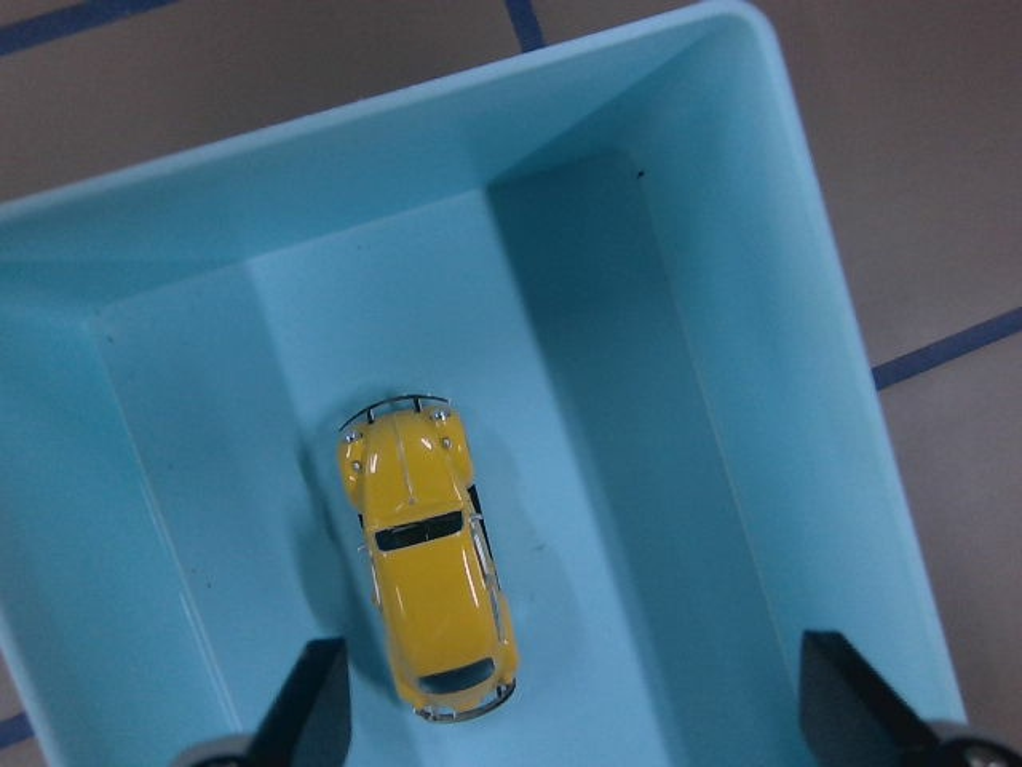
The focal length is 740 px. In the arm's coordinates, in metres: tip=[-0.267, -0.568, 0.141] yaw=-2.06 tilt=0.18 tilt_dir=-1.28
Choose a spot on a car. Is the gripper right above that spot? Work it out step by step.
Car: pixel (403, 451)
Spot straight below the gripper: (504, 543)
Gap right in the picture ≈ -0.038 m
Gap up in the picture ≈ 0.039 m
Picture right, in the arm's axes = (cos(yaw), sin(yaw)) = (cos(-2.06), sin(-2.06)) = (-0.470, -0.883)
Picture up, in the arm's axes = (-sin(yaw), cos(yaw)) = (0.883, -0.470)
Move = gap right × picture right + gap up × picture up = -0.038 × (-0.470, -0.883) + 0.039 × (0.883, -0.470) = (0.052, 0.015) m
Target = tip + move = (-0.267, -0.568) + (0.052, 0.015) = (-0.215, -0.553) m
Length of the move = √(0.052² + 0.015²) = 0.054 m
Lined up (within 0.02 m)? 0.054 ≥ 0.02, so no
